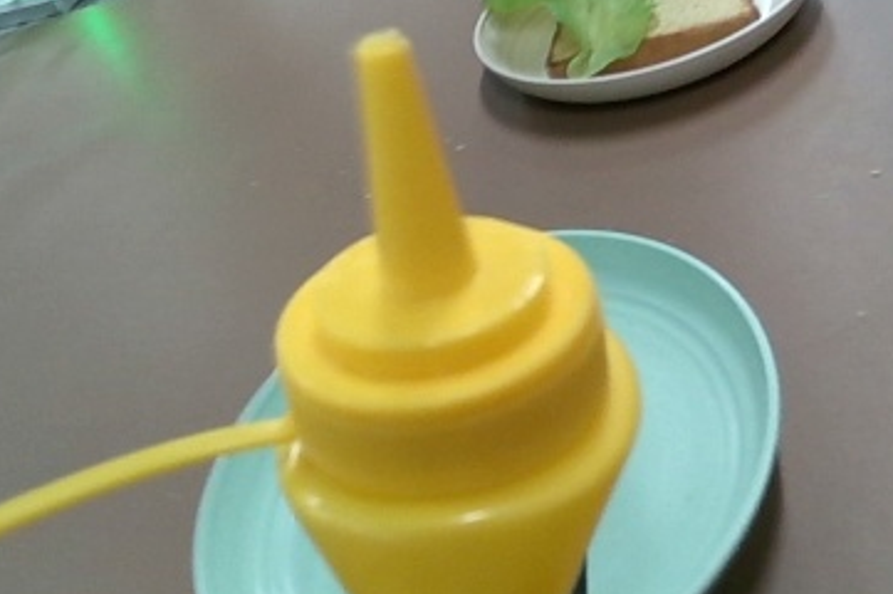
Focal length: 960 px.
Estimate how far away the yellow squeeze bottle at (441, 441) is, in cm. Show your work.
Real span: about 3.4 cm
Endpoints: (289, 399), (610, 489)
Apparent span = sqrt((610 - 289)^2 + (489 - 399)^2) = 333 px
Depth = focal length * real span / apparent span = 960 * 3.4 / 333 = 9.8 cm
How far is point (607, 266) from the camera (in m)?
0.369
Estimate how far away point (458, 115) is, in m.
0.540
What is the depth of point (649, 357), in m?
0.341
